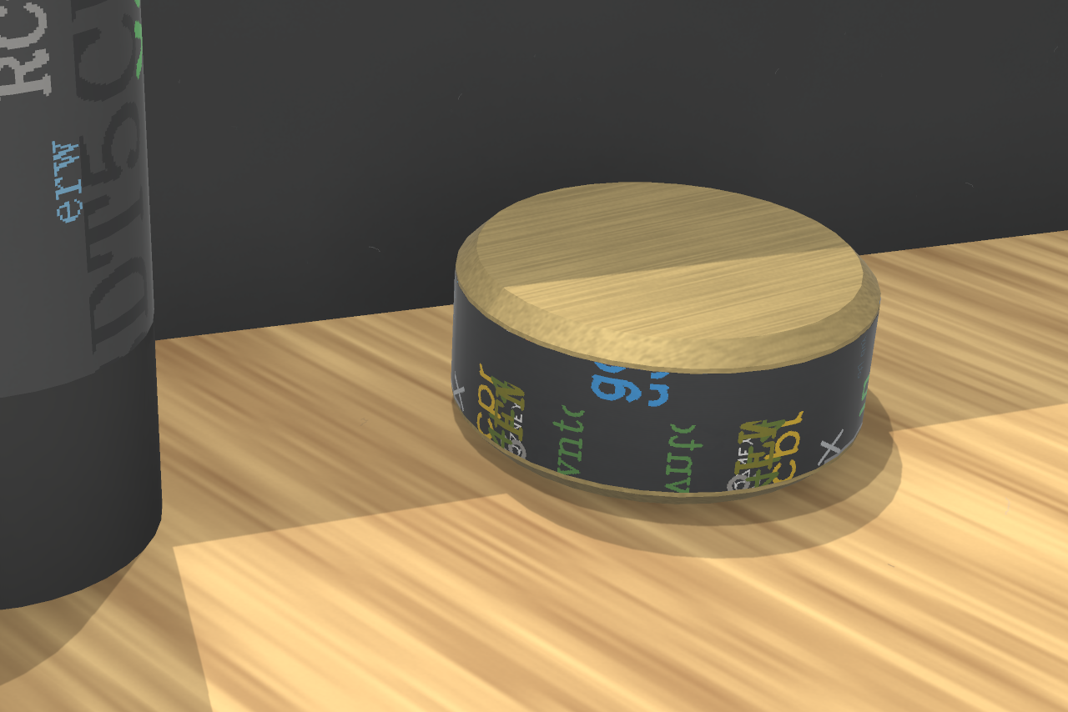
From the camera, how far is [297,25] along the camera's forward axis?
38.2 centimetres

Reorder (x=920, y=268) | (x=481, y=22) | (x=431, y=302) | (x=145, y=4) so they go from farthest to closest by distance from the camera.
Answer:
(x=920, y=268) → (x=431, y=302) → (x=481, y=22) → (x=145, y=4)

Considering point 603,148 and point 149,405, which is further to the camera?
point 603,148

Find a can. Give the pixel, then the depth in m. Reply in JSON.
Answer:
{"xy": [662, 341], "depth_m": 0.336}

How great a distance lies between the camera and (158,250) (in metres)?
0.393

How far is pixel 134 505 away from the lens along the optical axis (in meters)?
0.322

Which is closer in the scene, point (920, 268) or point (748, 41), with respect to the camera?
point (748, 41)

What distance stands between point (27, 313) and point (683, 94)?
0.604 ft

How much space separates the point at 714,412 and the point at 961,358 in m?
0.099

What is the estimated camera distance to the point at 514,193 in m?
0.419

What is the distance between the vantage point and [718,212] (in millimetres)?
391

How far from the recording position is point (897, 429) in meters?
0.383

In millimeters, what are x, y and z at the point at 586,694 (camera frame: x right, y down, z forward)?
(8, 54, 298)

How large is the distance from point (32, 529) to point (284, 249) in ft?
0.375

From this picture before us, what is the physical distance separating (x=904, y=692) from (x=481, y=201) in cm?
16.2

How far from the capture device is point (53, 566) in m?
0.311

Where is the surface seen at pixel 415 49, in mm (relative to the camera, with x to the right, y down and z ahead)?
(-25, -65, 395)

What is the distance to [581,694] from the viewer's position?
0.298 metres
